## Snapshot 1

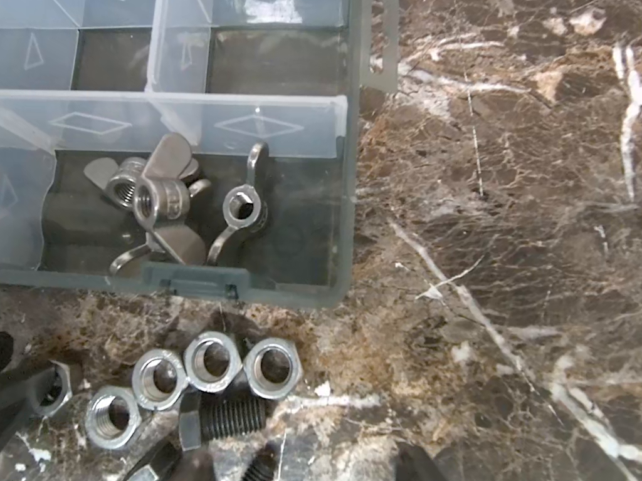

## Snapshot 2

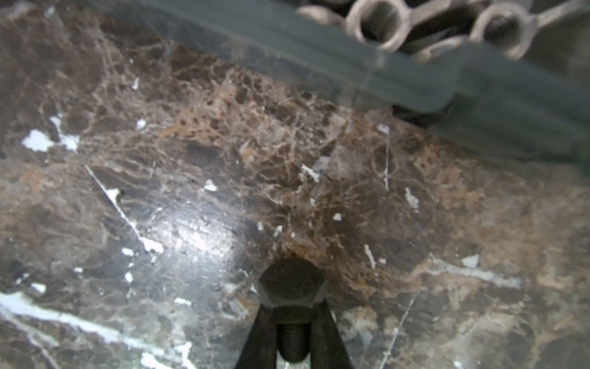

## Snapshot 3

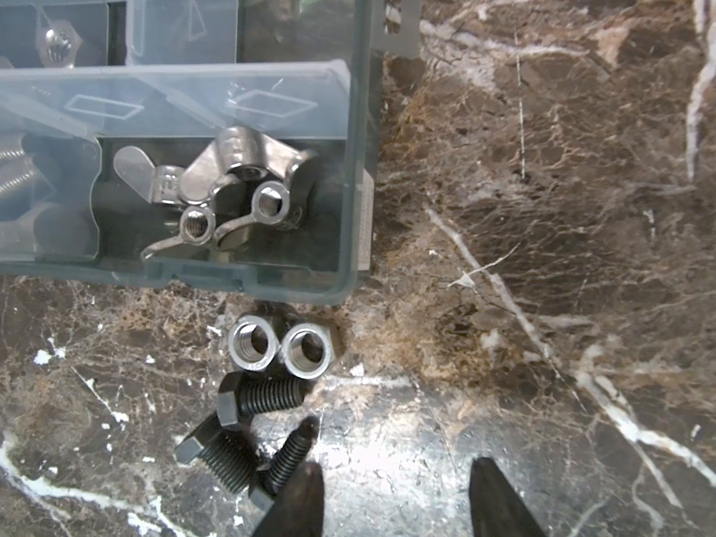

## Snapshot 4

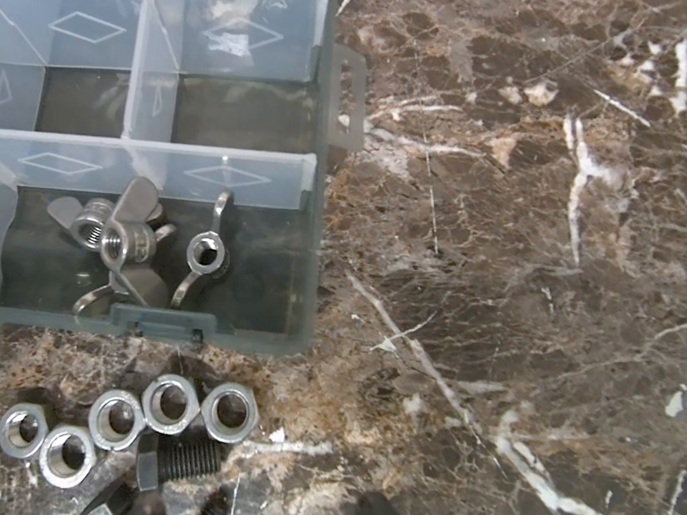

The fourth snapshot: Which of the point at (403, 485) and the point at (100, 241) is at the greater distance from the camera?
the point at (403, 485)

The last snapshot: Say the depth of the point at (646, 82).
25.7 cm

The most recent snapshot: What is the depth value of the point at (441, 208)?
22.8 cm

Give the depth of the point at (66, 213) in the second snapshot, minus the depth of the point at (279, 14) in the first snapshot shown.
-11.1 cm

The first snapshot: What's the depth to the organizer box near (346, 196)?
15.0 cm

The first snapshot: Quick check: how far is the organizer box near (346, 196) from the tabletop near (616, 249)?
12.7 cm

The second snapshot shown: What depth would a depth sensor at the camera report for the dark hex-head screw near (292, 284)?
8.3 cm

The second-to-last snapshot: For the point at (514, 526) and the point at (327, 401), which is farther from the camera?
the point at (327, 401)

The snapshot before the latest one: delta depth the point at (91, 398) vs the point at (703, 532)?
8.0 cm

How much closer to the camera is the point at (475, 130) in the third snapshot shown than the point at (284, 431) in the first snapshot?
3.7 cm

